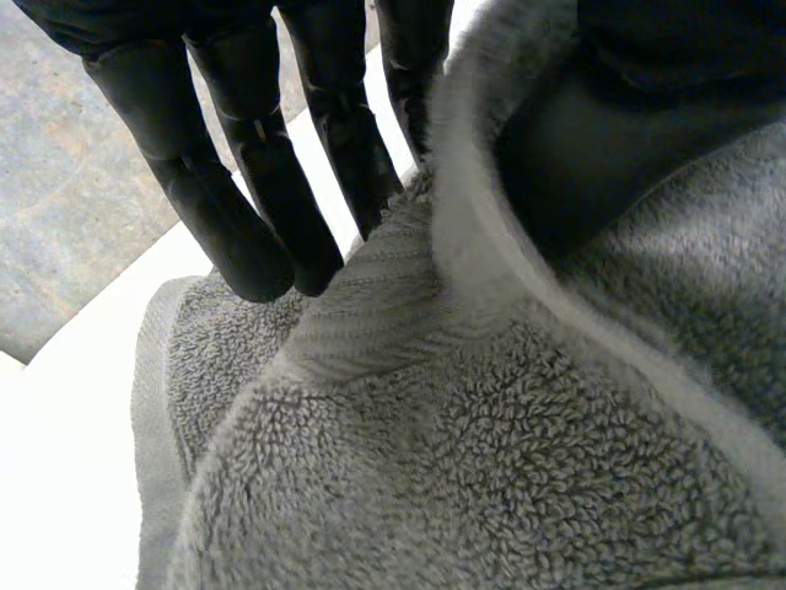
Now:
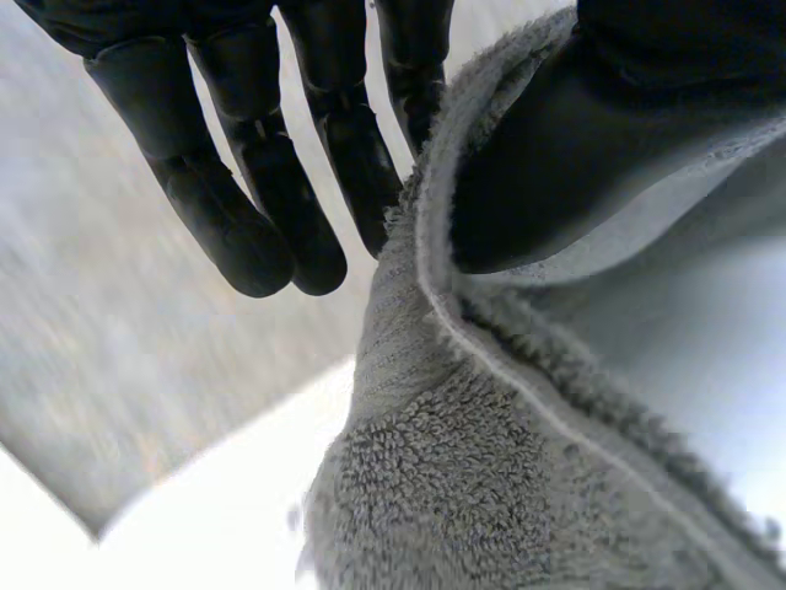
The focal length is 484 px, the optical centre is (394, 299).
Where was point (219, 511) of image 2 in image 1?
[104, 318]
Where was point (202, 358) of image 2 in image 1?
[69, 202]
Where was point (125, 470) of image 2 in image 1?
[34, 309]
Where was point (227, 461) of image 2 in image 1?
[116, 286]
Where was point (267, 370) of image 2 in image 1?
[136, 206]
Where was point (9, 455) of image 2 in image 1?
out of view
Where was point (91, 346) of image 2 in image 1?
out of view
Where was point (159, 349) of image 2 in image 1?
[25, 198]
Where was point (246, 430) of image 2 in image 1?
[133, 262]
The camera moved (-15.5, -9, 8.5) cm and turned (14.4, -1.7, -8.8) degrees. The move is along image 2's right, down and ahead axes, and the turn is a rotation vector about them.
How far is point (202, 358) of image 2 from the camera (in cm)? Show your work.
In image 1: (69, 202)
Lens distortion: small
Corrected for the turn = (69, 202) rotated by (-14.4, 1.7, 8.8) degrees = (107, 280)
Shift in x = 107 − 202 = -95 px
Pixels from centre = 107 − 394 = -287 px
Depth = (focal length × move right − pixels from centre × move ahead) ÷ shift = (484 × (-15.5) − (-287) × 8.5) ÷ (-95) = (-7502 − (-2439.5)) ÷ (-95) = -5062.5 ÷ (-95) = 53.3 cm
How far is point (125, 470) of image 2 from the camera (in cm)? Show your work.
In image 1: (34, 309)
Lens distortion: small
Corrected for the turn = (34, 309) rotated by (-14.4, 1.7, 8.8) degrees = (41, 376)
Shift in y = 376 − 470 = -94 px
Pixels from centre = 376 − 299 = 77 px
Depth = (focal length × move down − pixels from centre × move ahead) ÷ shift = (484 × (-9) − 77 × 8.5) ÷ (-94) = (-4356 − 654.5) ÷ (-94) = -5010.5 ÷ (-94) = 53.3 cm
